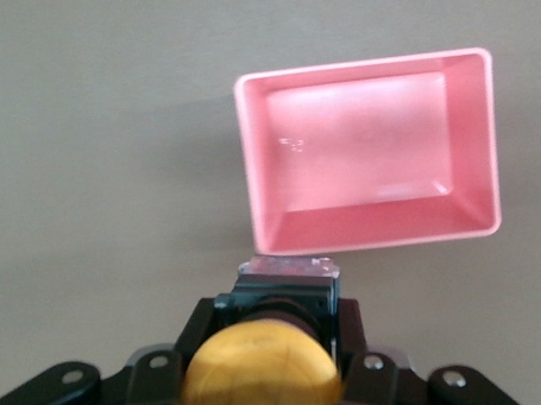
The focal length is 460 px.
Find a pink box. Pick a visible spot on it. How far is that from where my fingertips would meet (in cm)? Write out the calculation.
Where the fingertips would meet: pixel (280, 327), depth ≈ 16.4 cm
Pink box: pixel (369, 152), depth ≈ 33.8 cm
Forward = object depth - fingertip depth = 33.8 - 16.4 = 17.4 cm
Right of the fingertips ≈ 5.3 cm
Down from the fingertips ≈ -6.5 cm
Straight-line distance = √(forward² + right² + down²) = √(17.4² + 5.3² + (-6.5)²) = 19.3 cm
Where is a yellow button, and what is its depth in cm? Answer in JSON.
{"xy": [264, 377], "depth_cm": 10.7}
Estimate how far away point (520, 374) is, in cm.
36.1
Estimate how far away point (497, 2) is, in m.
0.322
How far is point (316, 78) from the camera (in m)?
0.301
